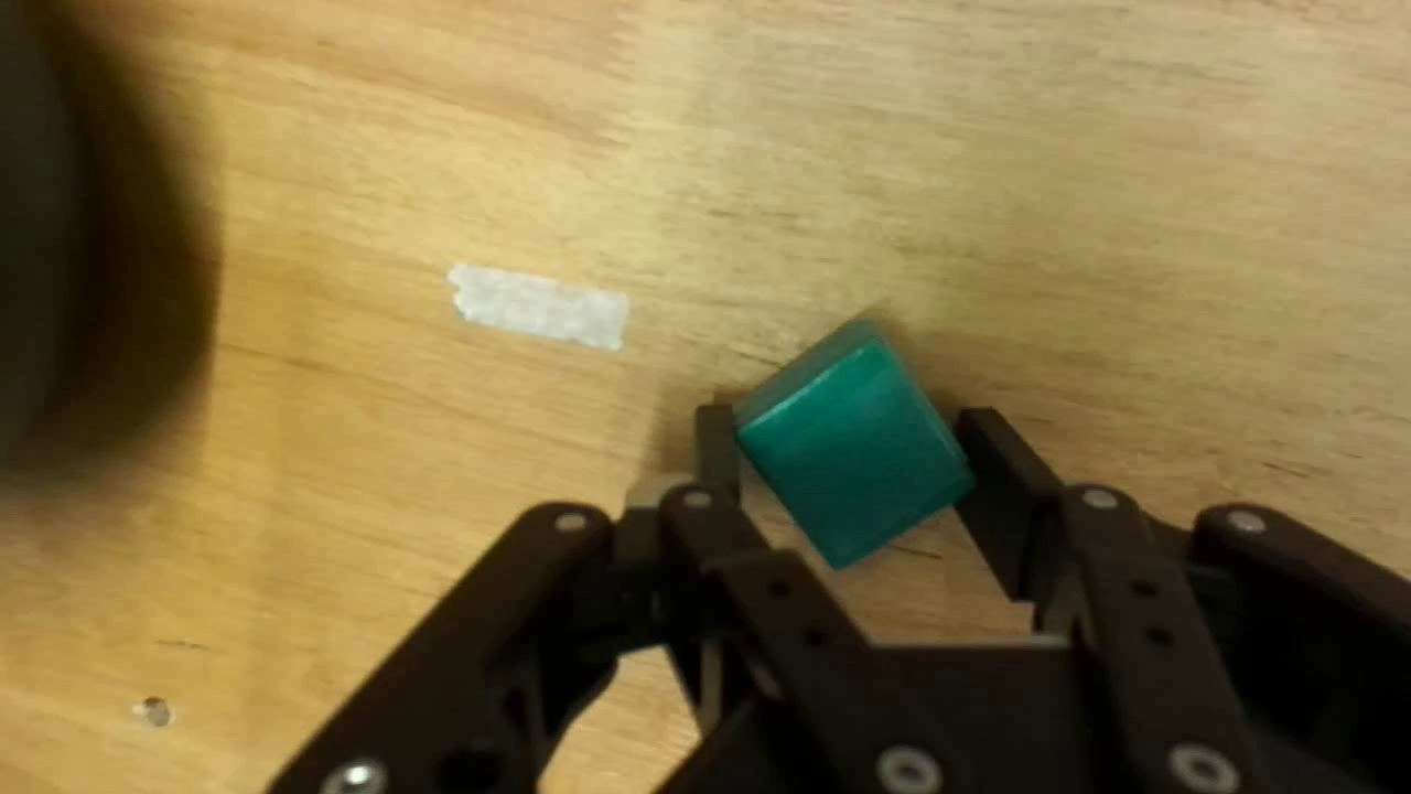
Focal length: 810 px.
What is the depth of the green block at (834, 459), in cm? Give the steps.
True size ≈ 3.4 cm
Opposite edges: (779, 500), (925, 394)
Apparent size = √((925 − 779)² + (500 − 394)²) = 180 px
Distance from the camera = focal length × true size / apparent size = 810 × 3.4 / 180 = 15.3 cm
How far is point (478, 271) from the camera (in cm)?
18.3
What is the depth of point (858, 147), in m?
0.162
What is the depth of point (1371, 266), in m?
0.149
